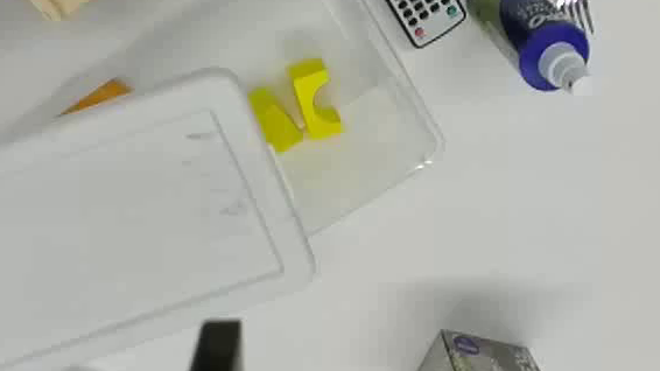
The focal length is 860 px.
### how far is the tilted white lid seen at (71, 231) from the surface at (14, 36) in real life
17.0 centimetres.

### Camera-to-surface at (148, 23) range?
70.6 centimetres.

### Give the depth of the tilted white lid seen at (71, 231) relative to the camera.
64.9 centimetres.

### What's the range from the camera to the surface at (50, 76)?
71.3 centimetres.

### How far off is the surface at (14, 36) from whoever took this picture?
69.3 centimetres.

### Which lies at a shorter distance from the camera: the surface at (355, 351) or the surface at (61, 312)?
The surface at (61, 312).

